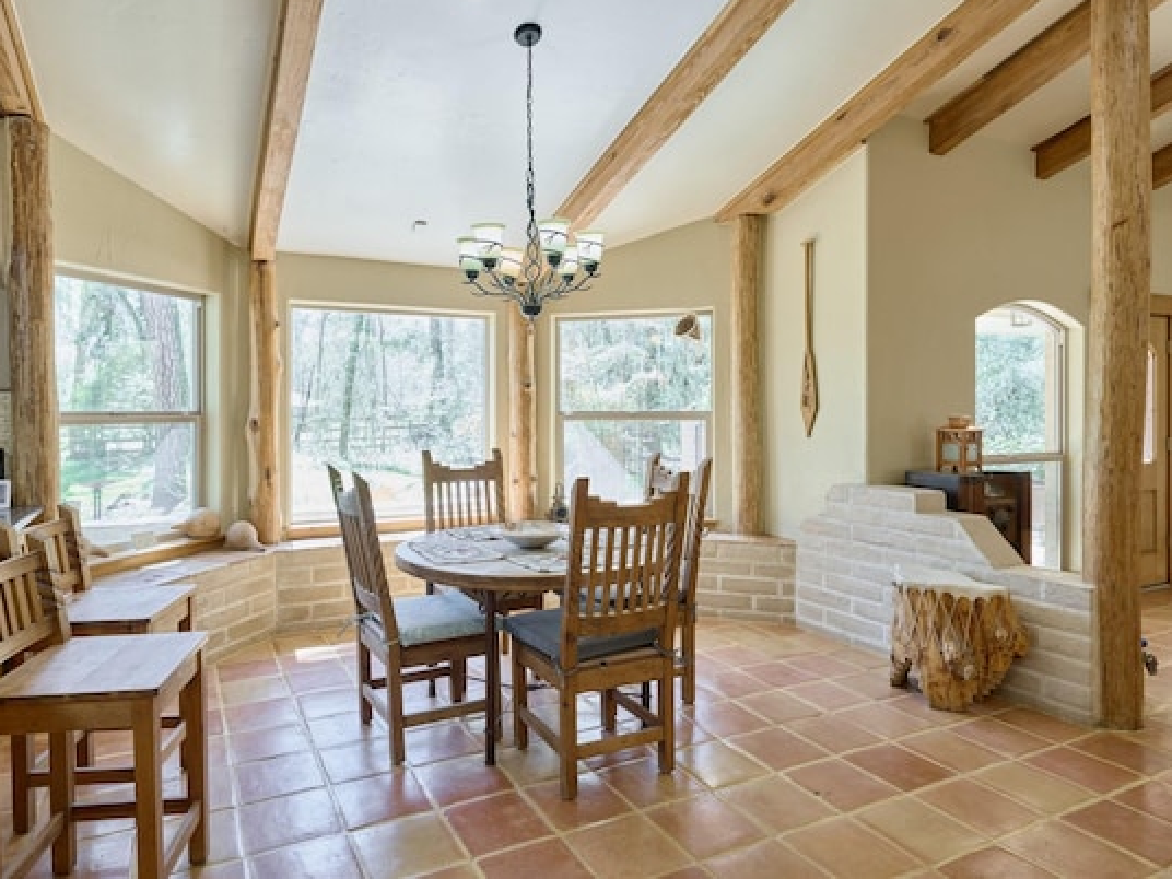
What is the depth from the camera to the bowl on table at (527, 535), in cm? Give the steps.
Edges: (500, 534), (562, 534)
Real size across the view ≈ 26.4 cm
Size in the image = 562 - 500 = 62 px
Focal length ≈ 730 px
Distance from the camera = focal length · real size / size in the image = 730 · 26.4 / 62 = 310.8 cm
